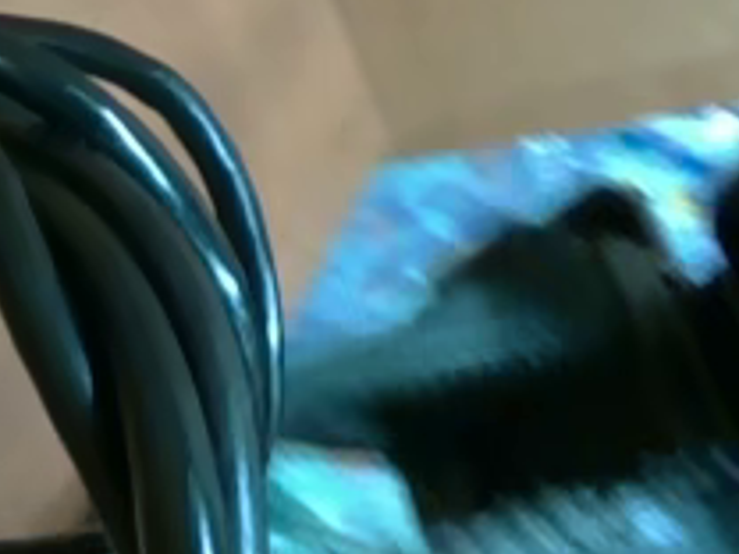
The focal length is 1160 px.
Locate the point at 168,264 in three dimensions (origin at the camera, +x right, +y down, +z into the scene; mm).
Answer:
(-15, -1, 84)

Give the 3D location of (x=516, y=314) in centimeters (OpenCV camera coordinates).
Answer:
(2.5, 0.6, 21.1)

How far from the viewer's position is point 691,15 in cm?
82.0

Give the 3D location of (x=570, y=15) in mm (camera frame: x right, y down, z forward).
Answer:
(141, -188, 845)

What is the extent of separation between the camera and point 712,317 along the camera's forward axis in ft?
0.728

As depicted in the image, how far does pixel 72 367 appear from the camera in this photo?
0.078 m

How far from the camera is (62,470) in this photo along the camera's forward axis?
22.82 inches

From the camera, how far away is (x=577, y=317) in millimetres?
215

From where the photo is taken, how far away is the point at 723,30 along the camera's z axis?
0.820 m

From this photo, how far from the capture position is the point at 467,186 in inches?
38.62

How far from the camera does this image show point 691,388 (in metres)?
0.217

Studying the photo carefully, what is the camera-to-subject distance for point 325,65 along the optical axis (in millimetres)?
866
